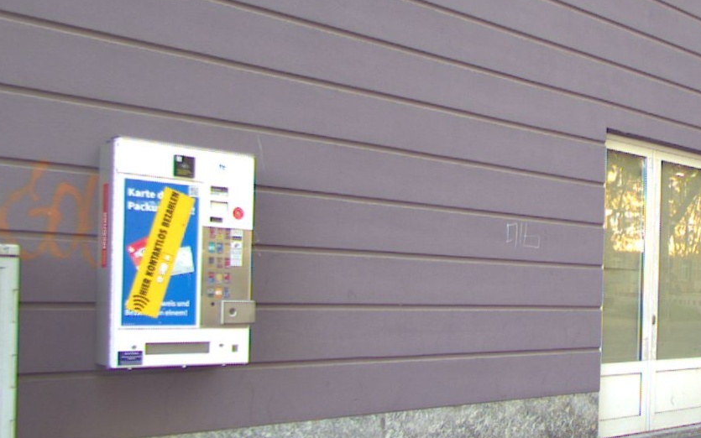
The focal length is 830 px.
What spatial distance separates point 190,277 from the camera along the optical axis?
13.8 feet

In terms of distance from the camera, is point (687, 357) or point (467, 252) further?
point (687, 357)

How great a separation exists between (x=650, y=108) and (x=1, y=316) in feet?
16.4

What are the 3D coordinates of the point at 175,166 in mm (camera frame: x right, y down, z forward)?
(-797, -229, 4199)

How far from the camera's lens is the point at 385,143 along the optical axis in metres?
5.21

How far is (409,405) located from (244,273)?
58.6 inches

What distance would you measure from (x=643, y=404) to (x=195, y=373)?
13.1 ft

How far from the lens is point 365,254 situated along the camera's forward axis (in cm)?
508

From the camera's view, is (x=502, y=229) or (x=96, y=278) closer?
(x=96, y=278)

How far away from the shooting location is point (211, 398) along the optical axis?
4524 mm

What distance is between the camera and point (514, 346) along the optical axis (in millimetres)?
5714

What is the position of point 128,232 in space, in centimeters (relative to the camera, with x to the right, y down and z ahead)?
(-99, 7, 408)

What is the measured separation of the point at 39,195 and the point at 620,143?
172 inches

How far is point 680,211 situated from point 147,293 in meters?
4.94

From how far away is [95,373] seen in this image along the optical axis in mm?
4239

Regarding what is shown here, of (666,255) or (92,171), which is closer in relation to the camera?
(92,171)

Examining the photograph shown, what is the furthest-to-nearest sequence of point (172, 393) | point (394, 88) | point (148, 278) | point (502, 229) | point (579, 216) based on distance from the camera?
point (579, 216) > point (502, 229) > point (394, 88) > point (172, 393) > point (148, 278)

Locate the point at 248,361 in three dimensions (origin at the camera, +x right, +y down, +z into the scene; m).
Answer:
(-0.54, 0.75, 4.64)

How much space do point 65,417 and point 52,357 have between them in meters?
0.27

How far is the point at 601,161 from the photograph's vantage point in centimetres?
631

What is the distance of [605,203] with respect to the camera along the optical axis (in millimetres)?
6297

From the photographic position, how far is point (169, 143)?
4.23 m

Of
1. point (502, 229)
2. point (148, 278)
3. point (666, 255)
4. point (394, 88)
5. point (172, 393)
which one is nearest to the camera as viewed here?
point (148, 278)
